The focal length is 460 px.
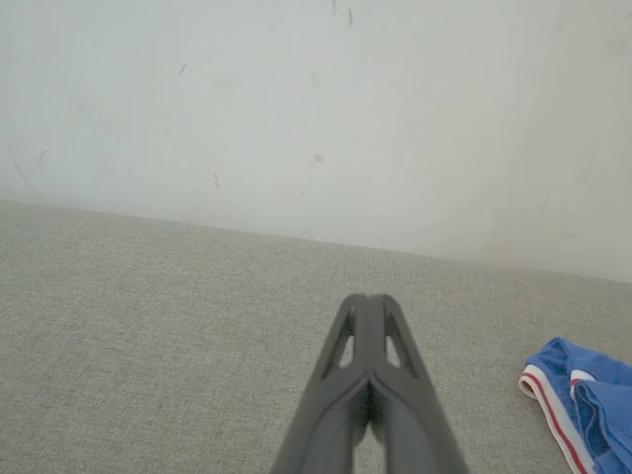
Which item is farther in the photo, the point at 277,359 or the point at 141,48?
the point at 141,48

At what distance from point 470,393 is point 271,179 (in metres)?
0.368

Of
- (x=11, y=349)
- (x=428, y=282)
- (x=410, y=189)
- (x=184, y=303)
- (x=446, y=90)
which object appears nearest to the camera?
(x=11, y=349)

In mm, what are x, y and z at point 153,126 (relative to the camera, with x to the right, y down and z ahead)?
(-188, -129, 566)

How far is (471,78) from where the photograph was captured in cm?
46.2

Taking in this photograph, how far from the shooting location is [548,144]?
47.8 centimetres

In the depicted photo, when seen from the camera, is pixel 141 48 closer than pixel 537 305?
No

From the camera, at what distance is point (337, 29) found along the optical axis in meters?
0.466

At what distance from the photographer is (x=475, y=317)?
0.348 m

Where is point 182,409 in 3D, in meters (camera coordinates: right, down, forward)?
(-0.072, 0.094, 0.258)

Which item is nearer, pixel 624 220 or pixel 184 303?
pixel 184 303

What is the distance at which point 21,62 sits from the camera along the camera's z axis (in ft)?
1.838

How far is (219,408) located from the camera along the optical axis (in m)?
0.260

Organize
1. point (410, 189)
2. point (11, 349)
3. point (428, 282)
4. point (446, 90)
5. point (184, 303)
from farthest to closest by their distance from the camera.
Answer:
point (410, 189) > point (446, 90) > point (428, 282) > point (184, 303) > point (11, 349)

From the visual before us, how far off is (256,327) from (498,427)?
0.550 feet

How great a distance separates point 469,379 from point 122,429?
20.1cm

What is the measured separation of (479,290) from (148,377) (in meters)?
0.265

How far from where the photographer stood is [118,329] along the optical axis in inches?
12.31

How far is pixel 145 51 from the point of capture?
20.53 inches

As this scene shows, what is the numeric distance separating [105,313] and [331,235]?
31.6 cm

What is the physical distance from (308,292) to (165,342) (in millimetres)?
110

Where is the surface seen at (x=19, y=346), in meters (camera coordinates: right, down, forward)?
(-0.179, 0.067, 0.295)

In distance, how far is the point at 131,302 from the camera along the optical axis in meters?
0.339
